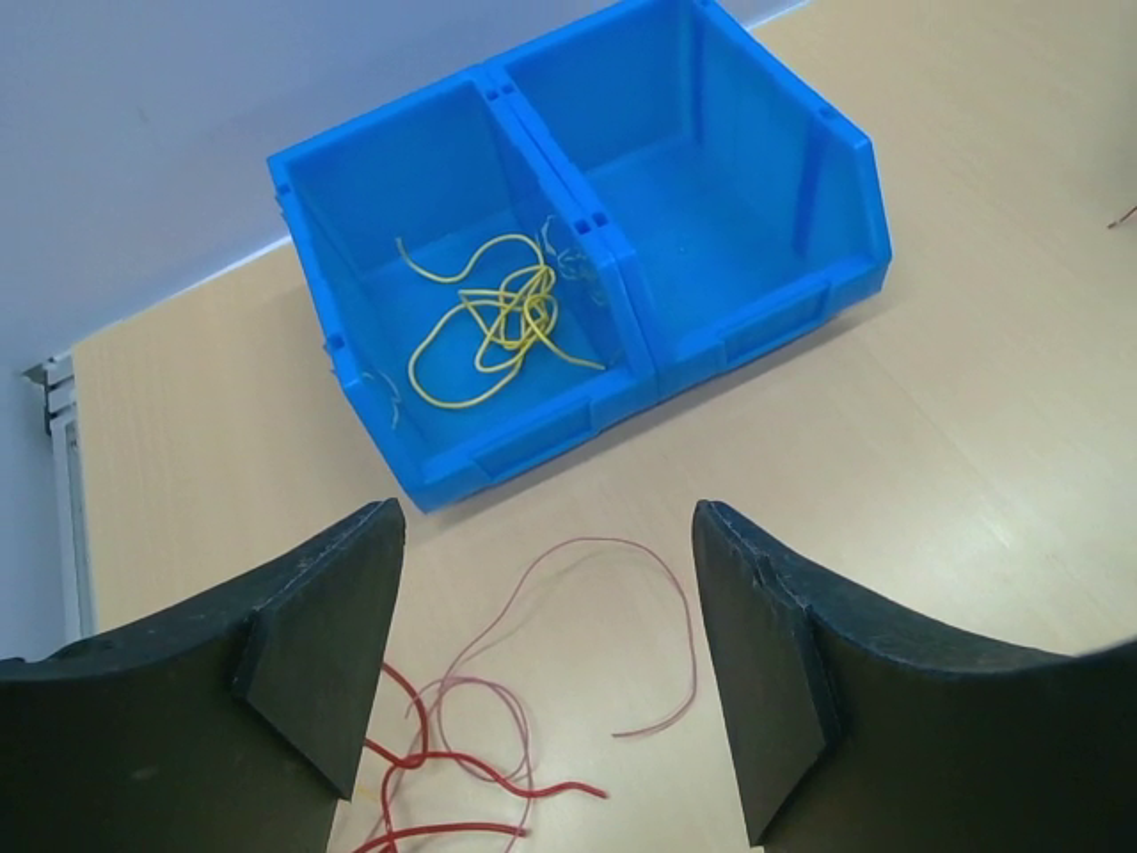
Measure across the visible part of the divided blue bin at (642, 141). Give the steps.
True span ≈ 30.1 cm
Edge pixels: (325, 345), (843, 118)
Apparent span = √((843 - 325)² + (345 - 118)²) = 566 px
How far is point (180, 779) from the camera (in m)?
0.07
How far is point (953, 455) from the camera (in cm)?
38.8
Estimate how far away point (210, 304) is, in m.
0.55
